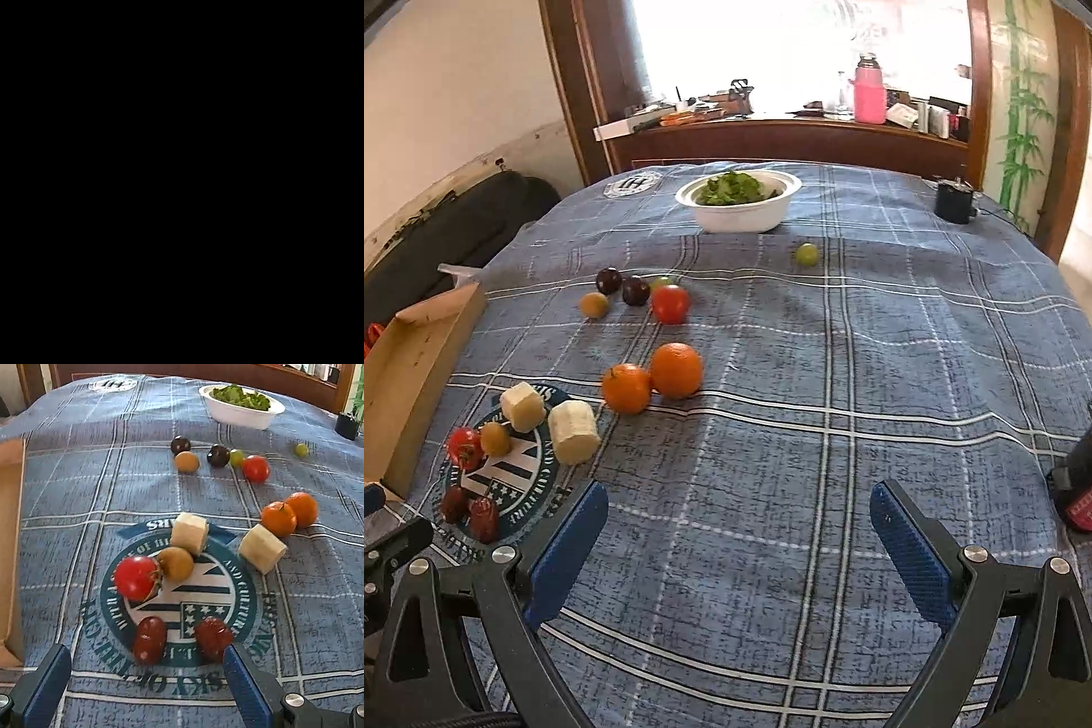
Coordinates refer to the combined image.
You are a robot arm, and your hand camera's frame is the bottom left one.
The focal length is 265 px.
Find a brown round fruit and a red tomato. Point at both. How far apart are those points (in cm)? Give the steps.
Brown round fruit: pixel (175, 563), depth ≈ 18.9 cm
Red tomato: pixel (136, 578), depth ≈ 17.6 cm
Gap across the image ≈ 3.0 cm
Depth gap = 18.9 − 17.6 = 1.3 cm
Total distance = √(gap across the image² + depth gap²) = √(3.0² + 1.3²) = 3.3 cm
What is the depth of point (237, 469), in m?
0.296
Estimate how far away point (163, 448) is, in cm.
32.9
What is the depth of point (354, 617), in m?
0.173
